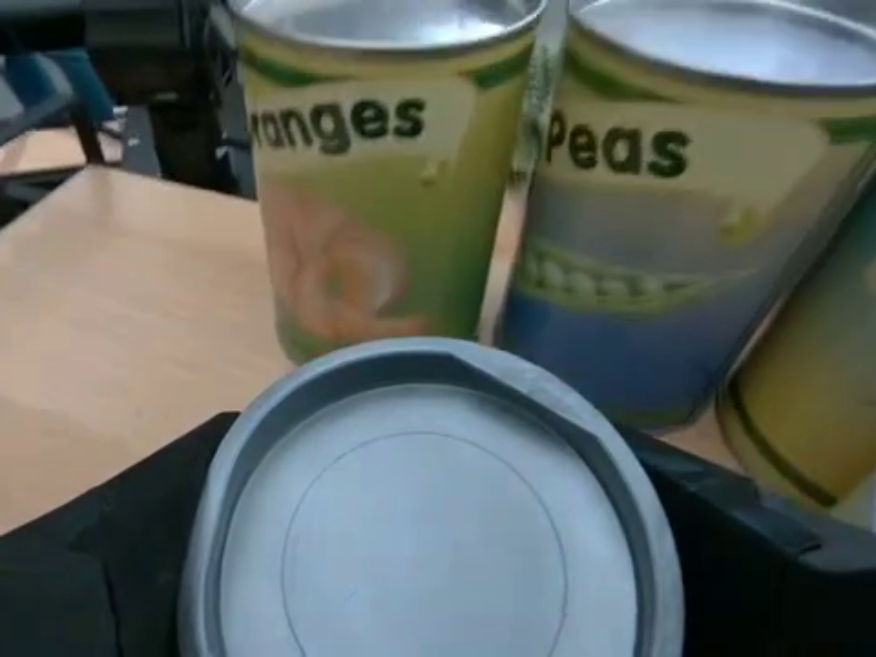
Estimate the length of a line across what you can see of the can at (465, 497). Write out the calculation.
Actual size ~ 6.0 cm
Endpoints: (201, 497), (657, 497)
Apparent size = 657 - 201 = 456 px
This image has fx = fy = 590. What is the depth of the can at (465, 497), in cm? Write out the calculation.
Depth = focal length * actual size / apparent size = 590 * 6.0 / 456 = 7.8 cm
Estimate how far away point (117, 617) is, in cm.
6.2
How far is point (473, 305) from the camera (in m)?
0.168
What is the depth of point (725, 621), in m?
0.068
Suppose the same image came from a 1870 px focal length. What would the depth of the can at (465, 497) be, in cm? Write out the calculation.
Depth = focal length * actual size / apparent size = 1870 * 6.0 / 456 = 24.6 cm
